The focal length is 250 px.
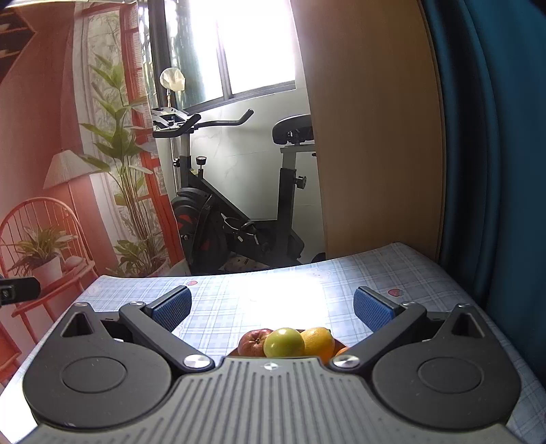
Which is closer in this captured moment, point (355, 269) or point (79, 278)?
point (355, 269)

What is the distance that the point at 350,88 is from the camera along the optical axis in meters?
0.499

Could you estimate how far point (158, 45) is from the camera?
4.765ft

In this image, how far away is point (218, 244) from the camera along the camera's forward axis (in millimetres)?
1341

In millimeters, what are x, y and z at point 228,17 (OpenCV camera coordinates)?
(-272, -1364, 1235)

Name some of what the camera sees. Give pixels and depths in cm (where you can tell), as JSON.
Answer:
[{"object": "light blue checked cloth", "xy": [375, 273], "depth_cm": 49.5}, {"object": "red apple", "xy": [253, 342], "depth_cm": 30.9}, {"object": "orange", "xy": [320, 343], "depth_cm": 29.4}, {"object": "wooden panel", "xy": [369, 129], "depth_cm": 52.3}, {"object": "dark teal curtain", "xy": [494, 136]}, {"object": "green apple", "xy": [284, 342], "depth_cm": 26.9}]

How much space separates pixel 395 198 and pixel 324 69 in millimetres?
349

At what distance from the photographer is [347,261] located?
1.855 feet

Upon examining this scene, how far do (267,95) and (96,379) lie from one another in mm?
1358

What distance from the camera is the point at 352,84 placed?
1.620ft

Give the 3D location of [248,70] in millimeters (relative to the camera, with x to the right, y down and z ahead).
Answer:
(-132, -956, 1359)

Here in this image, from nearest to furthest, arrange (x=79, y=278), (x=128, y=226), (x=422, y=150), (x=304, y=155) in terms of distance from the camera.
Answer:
1. (x=422, y=150)
2. (x=79, y=278)
3. (x=128, y=226)
4. (x=304, y=155)

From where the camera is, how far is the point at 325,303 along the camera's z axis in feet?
1.460

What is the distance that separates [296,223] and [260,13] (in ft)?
4.363

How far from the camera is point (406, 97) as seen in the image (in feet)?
1.480

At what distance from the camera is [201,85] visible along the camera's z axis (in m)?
1.521

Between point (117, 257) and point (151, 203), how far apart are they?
311 millimetres

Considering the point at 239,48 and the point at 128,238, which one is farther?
the point at 239,48
